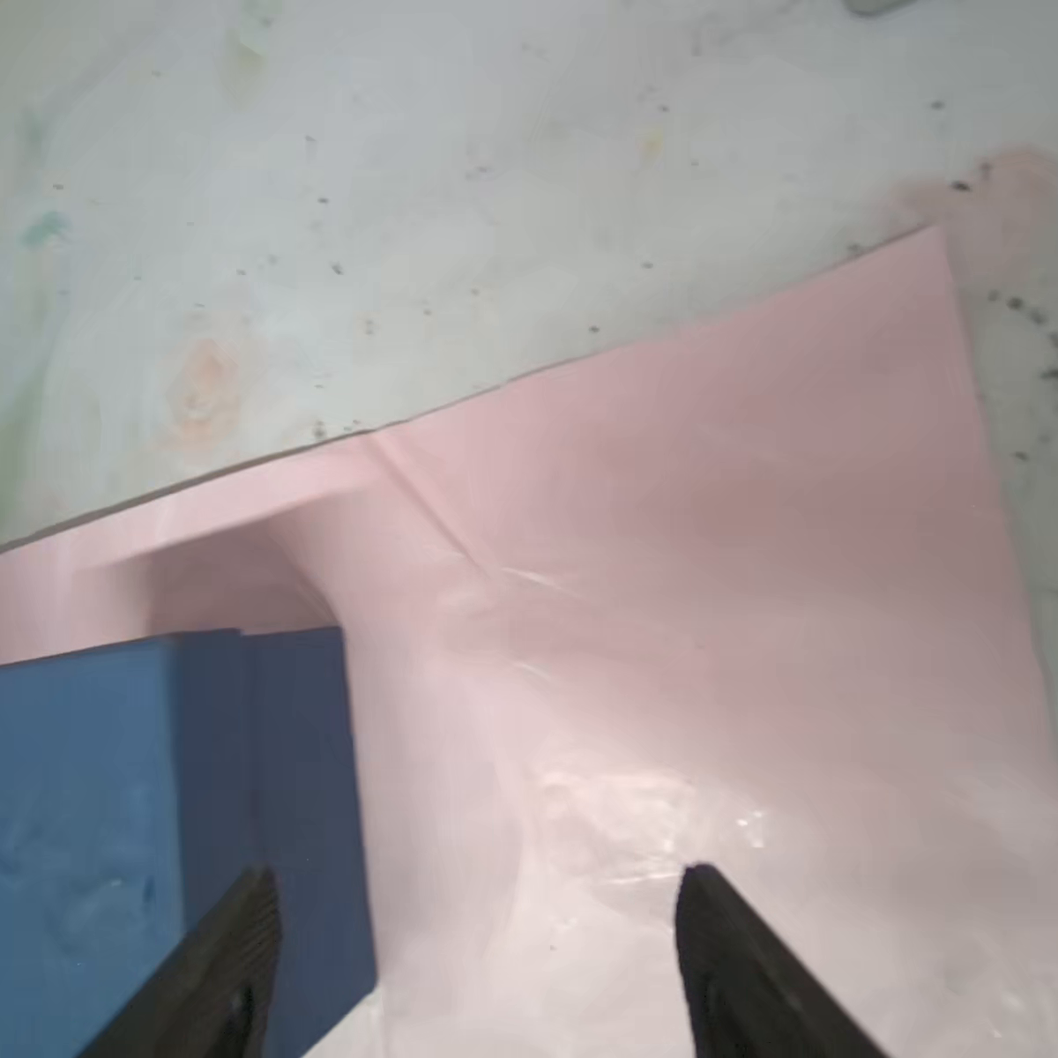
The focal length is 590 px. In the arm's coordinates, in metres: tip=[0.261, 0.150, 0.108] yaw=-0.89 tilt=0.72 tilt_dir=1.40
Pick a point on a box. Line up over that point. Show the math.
Box: pixel (69, 825)
Spot straight below the gripper: (633, 752)
Gap right in the picture ≈ -0.159 m
Gap up in the picture ≈ -0.023 m
Picture right, in the arm's axes = (cos(yaw), sin(yaw)) = (cos(-0.89), sin(-0.89)) = (0.629, -0.777)
Picture up, in the arm's axes = (-sin(yaw), cos(yaw)) = (0.777, 0.629)
Move = gap right × picture right + gap up × picture up = -0.159 × (0.629, -0.777) + (-0.023) × (0.777, 0.629) = (-0.118, 0.109) m
Target = tip + move = (0.261, 0.150) + (-0.118, 0.109) = (0.143, 0.259) m
Length of the move = √((-0.118)² + 0.109²) = 0.161 m
Lined up already (within 0.02 m)? 0.161 ≥ 0.02, so no
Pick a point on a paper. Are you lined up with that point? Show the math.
Paper: pixel (746, 549)
Spot straight below the gripper: (633, 752)
Gap right in the picture ≈ 0.033 m
Gap up in the picture ≈ 0.056 m
Picture right, in the arm's axes = (cos(yaw), sin(yaw)) = (cos(-0.89), sin(-0.89)) = (0.629, -0.777)
Picture up, in the arm's axes = (-sin(yaw), cos(yaw)) = (0.777, 0.629)
Move = gap right × picture right + gap up × picture up = 0.033 × (0.629, -0.777) + 0.056 × (0.777, 0.629) = (0.064, 0.010) m
Target = tip + move = (0.261, 0.150) + (0.064, 0.010) = (0.325, 0.160) m
Length of the move = √(0.064² + 0.010²) = 0.065 m
Lined up (within 0.02 m)? 0.065 ≥ 0.02, so no
